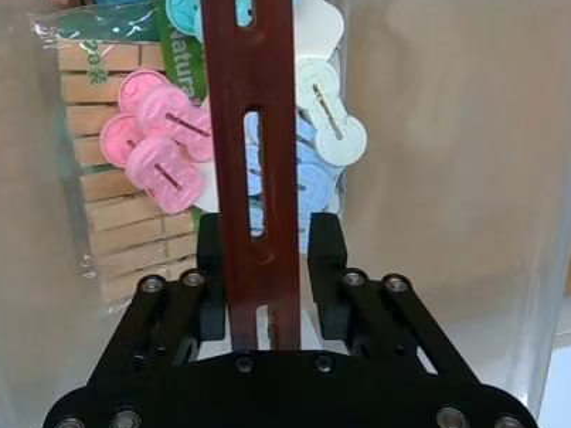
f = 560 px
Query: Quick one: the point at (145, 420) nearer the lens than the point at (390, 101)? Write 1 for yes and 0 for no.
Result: 1
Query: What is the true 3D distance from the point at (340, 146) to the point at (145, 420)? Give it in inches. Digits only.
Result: 6.9
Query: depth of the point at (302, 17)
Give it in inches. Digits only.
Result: 9.9
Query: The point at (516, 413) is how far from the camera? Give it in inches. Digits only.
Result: 4.6
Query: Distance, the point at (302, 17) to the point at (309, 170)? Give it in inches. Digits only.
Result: 2.8
